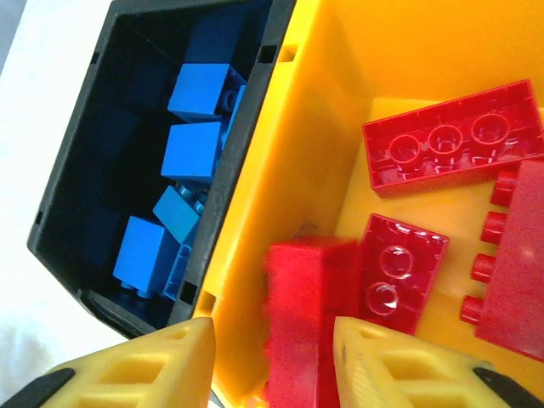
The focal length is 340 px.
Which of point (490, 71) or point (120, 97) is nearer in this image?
point (490, 71)

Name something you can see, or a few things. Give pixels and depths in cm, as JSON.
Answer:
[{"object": "blurred red lego", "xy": [310, 314], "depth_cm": 10.5}, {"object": "orange bin", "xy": [297, 153], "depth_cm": 12.5}]

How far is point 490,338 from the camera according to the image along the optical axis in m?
0.111

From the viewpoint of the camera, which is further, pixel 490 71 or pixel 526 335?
pixel 490 71

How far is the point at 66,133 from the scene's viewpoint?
17.7 cm

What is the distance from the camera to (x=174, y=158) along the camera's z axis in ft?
0.643

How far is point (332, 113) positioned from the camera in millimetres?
140

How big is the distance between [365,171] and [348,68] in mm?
53

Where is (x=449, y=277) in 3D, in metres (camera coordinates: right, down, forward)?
(0.077, 0.030, 0.144)

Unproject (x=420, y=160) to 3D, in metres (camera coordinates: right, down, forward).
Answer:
(0.064, -0.020, 0.143)

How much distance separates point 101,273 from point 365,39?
0.629 feet

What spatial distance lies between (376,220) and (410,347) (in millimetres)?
80

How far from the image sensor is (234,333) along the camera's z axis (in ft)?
0.381

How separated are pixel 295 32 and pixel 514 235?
4.02 inches

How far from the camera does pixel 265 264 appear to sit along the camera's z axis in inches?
4.80

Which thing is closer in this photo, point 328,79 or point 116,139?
point 328,79

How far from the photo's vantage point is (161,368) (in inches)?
2.71

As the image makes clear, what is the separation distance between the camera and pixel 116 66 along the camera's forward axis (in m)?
0.182
